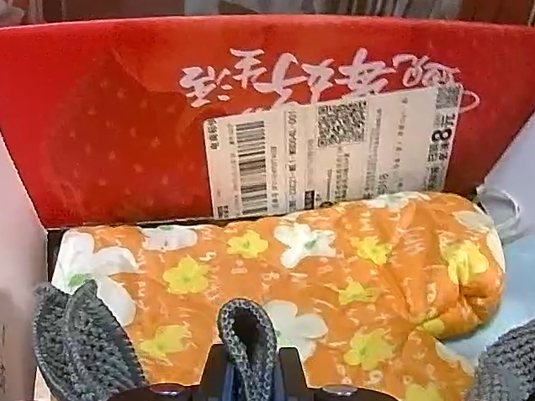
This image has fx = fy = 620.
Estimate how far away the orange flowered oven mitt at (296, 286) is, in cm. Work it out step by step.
True size ~ 20.1 cm
Edges: (56, 256), (494, 312)
Size in pixels = sqrt((494 - 56)**2 + (312 - 256)**2) = 442 px
Distance from the camera = focal length * true size / size in pixels = 620 * 20.1 / 442 = 28.2 cm
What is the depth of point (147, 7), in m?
0.533
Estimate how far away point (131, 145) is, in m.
0.275
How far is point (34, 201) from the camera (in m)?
0.286
